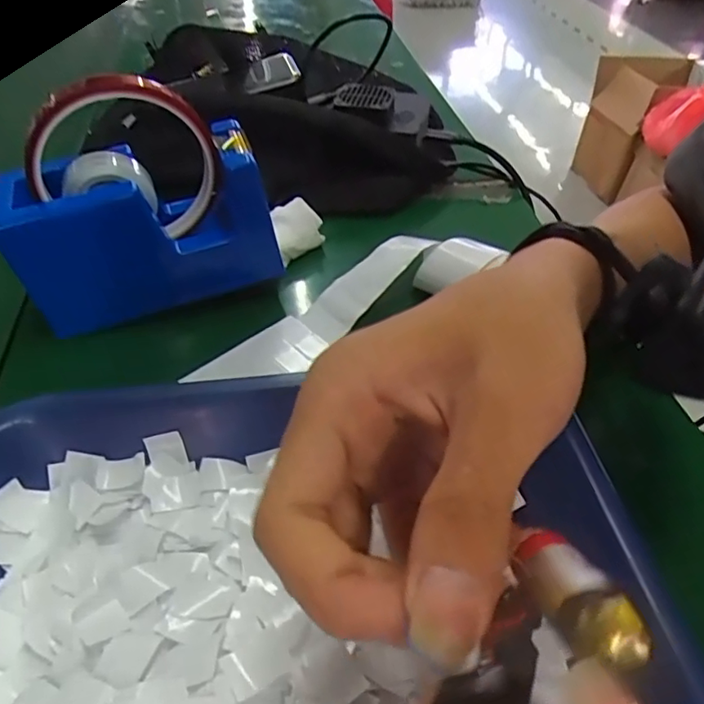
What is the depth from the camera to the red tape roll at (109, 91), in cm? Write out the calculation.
Edge pixels: (33, 121), (221, 175)
True span parallel to the image plane ≈ 9.4 cm
Span in the image = sqrt((221 - 33)^2 + (175 - 121)^2) = 196 px
Focal length ≈ 570 px
Depth = focal length * true span / span in the image = 570 * 9.4 / 196 = 27.3 cm
